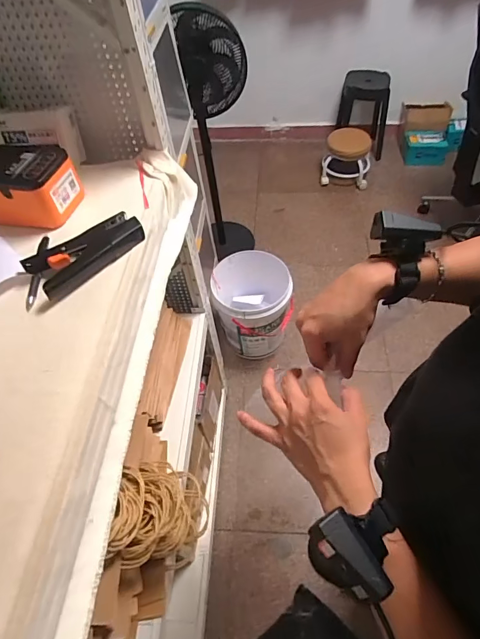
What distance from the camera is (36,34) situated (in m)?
0.668

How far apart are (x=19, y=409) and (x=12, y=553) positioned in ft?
0.478

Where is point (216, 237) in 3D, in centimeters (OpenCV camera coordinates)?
(-12.5, -45.8, 217.6)

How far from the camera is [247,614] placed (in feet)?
4.007

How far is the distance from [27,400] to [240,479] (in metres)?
1.113

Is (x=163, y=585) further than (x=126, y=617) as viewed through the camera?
Yes

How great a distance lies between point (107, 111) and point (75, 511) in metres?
0.701

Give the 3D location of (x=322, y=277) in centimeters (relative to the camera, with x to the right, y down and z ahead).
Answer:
(42.8, -22.1, 201.9)

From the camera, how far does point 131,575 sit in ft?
2.248

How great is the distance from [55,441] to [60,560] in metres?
0.112

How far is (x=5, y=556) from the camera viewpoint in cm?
38.8

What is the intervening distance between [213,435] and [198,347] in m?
0.398

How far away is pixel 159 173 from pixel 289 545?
1.196m

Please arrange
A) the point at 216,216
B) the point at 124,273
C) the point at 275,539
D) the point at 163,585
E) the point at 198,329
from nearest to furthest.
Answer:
the point at 124,273, the point at 163,585, the point at 198,329, the point at 275,539, the point at 216,216

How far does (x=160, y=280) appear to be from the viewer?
0.681m

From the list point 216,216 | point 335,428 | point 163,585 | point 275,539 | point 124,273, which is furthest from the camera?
point 216,216

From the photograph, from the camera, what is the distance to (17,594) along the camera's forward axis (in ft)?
1.215

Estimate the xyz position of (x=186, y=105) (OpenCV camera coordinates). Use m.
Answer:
(-0.195, -0.791, 1.436)

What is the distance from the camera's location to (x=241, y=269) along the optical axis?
5.379 ft

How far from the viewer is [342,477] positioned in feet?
1.258

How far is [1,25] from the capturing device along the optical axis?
0.664 metres

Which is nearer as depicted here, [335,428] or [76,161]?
[335,428]

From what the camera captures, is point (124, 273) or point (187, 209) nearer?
point (124, 273)
